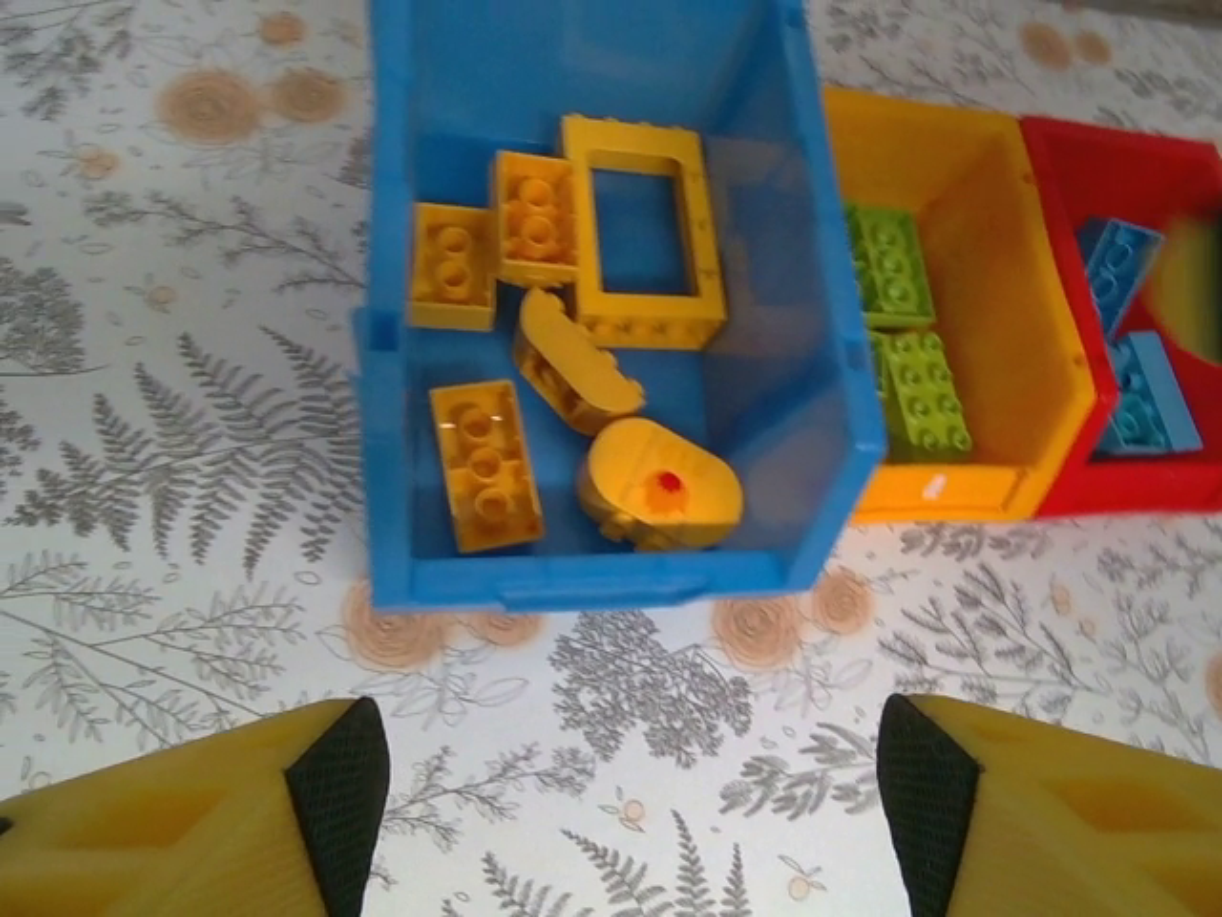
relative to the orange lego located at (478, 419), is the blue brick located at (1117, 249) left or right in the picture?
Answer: right
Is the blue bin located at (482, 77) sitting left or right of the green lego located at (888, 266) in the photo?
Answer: left
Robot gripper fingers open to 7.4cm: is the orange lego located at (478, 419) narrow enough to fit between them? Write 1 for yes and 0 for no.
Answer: 1
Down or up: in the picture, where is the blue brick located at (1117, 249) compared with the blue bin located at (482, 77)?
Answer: down
